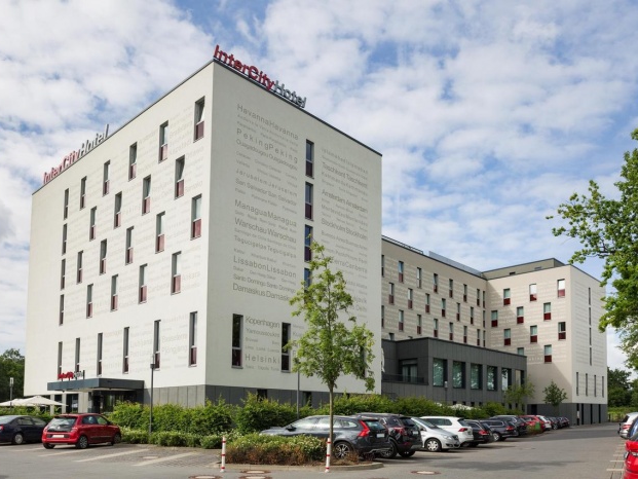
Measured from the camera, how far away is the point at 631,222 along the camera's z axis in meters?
28.0

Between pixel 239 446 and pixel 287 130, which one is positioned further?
pixel 287 130

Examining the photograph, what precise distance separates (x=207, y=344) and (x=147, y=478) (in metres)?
15.4

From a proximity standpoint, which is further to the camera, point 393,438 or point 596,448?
point 596,448

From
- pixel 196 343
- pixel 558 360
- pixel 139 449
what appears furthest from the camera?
pixel 558 360

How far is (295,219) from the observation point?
3953 cm

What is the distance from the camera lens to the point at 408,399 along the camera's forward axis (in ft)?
143

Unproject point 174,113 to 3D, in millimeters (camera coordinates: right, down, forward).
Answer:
(-7681, -6673, 39025)

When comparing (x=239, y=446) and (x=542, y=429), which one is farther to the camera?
(x=542, y=429)

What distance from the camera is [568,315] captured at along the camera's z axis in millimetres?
75064

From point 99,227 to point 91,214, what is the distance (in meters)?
1.87

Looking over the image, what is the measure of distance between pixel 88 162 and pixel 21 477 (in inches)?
1271

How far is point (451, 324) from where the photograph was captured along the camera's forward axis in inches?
2850

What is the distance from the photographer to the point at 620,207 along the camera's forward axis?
1119 inches

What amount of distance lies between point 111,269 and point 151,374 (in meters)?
11.0

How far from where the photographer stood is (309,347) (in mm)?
24655

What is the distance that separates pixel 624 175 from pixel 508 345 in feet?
174

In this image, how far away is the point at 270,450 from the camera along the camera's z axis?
2246 cm

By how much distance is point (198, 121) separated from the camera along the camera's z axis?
122 feet

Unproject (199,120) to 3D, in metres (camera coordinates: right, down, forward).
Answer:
(-6.01, -5.98, 37.13)

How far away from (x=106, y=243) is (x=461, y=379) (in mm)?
32286

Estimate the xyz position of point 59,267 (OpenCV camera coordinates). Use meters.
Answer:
(-17.55, 1.91, 49.66)

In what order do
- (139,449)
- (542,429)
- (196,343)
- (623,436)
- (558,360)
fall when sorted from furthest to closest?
(558,360)
(542,429)
(623,436)
(196,343)
(139,449)
